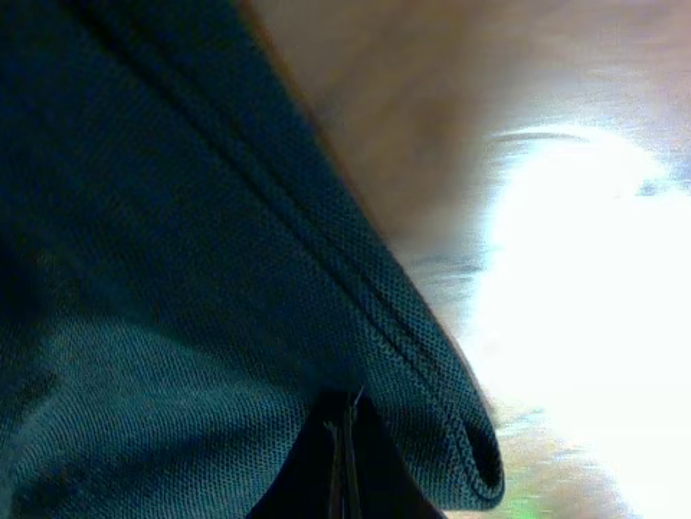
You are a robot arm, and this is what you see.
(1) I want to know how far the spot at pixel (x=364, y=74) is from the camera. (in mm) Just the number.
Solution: 62
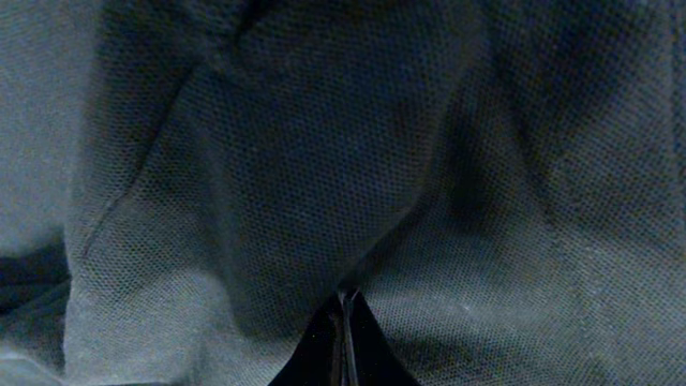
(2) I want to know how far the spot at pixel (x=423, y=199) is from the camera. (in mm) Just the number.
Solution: 81
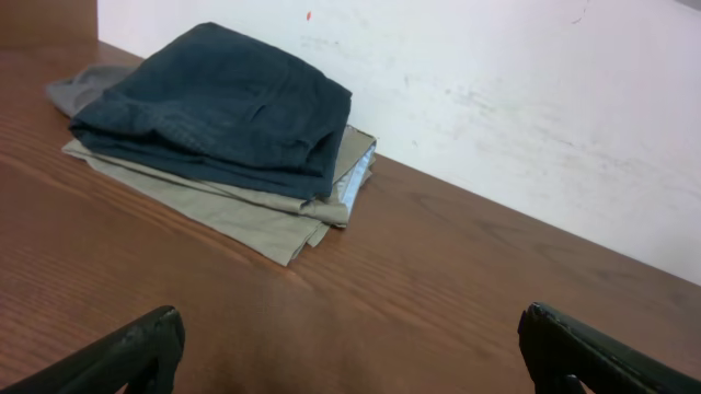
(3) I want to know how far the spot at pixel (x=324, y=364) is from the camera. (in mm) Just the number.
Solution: 267
